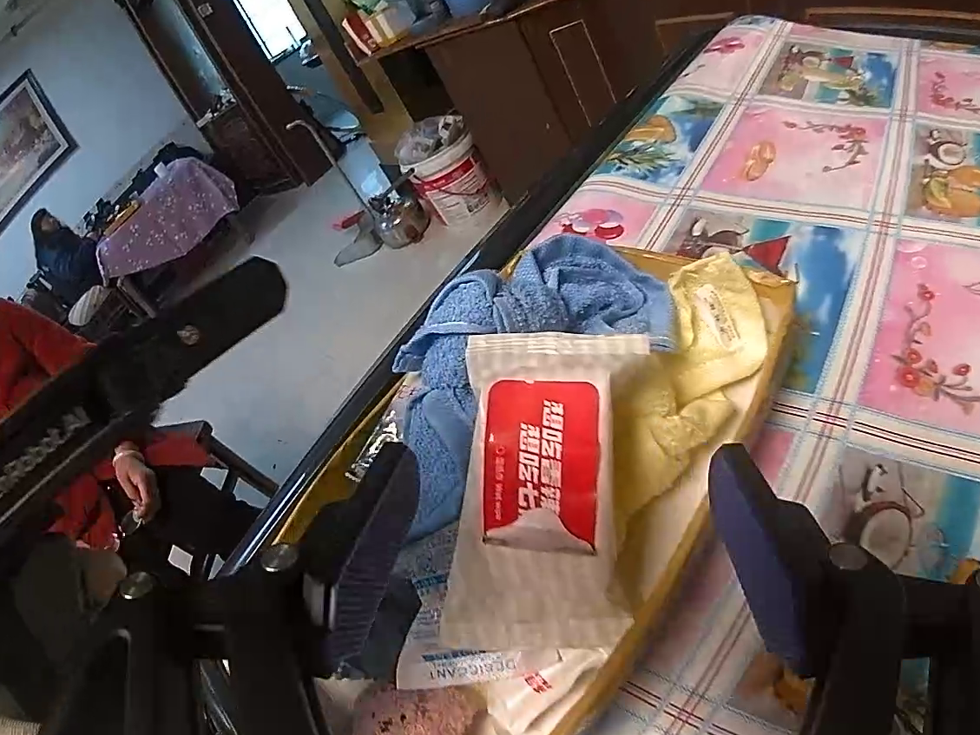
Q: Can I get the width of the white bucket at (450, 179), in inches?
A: 9.9 in
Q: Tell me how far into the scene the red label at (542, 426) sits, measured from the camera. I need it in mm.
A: 180 mm
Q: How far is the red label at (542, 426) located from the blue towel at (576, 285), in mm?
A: 113 mm
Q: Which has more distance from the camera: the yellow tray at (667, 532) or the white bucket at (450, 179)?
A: the white bucket
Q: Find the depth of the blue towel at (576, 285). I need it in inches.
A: 11.0 in
